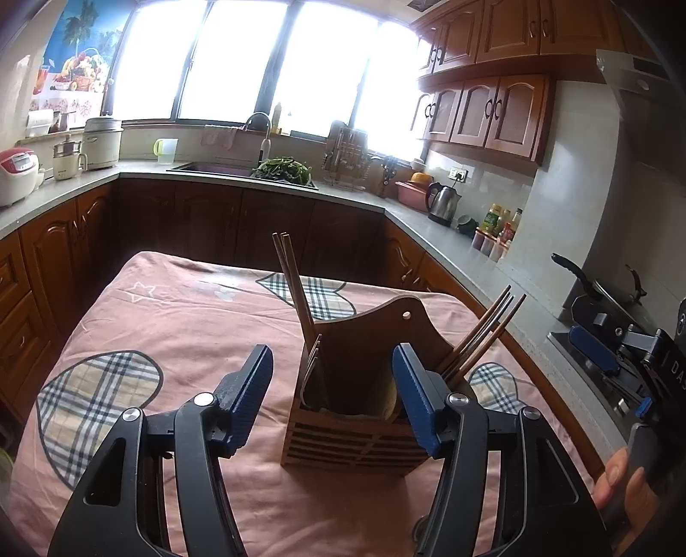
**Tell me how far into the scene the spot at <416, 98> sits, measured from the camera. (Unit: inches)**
60.2 inches or so.

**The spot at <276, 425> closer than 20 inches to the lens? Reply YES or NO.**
YES

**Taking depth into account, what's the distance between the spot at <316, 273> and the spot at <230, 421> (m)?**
Around 1.379 metres, point to point.

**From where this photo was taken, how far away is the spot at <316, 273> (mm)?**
Close to 1446 millimetres.

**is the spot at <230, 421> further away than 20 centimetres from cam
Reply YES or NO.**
NO

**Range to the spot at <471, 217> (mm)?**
Estimated at 1359 millimetres.

